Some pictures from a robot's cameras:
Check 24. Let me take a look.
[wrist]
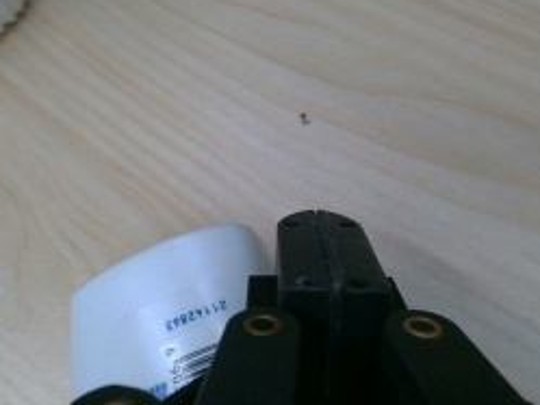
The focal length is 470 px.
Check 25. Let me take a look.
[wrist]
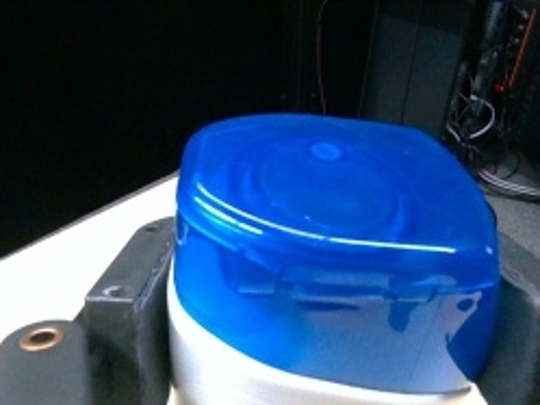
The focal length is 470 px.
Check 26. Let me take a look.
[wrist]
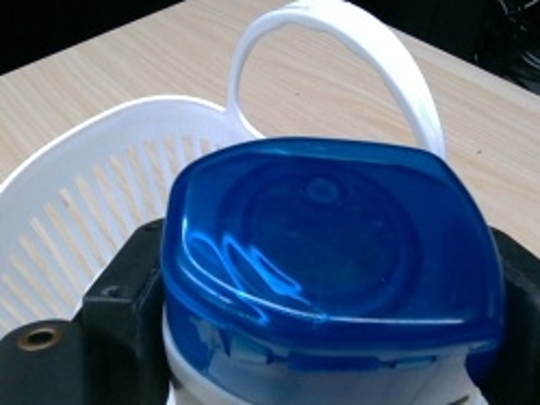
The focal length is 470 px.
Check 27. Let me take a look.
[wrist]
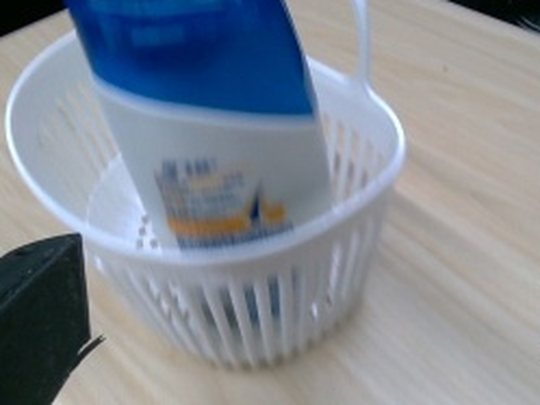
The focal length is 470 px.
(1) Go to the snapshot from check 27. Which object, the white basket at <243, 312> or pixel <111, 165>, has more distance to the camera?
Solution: Pixel <111, 165>.
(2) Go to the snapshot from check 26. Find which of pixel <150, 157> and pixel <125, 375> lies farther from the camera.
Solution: Pixel <150, 157>.
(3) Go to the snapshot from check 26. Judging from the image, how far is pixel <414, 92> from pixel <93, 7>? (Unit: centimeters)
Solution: Roughly 91.2 cm.
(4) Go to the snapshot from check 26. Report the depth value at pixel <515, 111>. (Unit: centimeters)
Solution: Roughly 34.1 cm.
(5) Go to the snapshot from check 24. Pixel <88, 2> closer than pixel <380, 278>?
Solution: No.
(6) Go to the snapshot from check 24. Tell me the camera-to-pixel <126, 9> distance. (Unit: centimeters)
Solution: Roughly 19.4 cm.
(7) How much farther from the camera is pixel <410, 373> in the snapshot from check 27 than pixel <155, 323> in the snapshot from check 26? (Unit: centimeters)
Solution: 13.2 cm.
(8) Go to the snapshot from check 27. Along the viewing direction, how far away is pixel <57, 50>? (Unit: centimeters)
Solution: Roughly 20.6 cm.
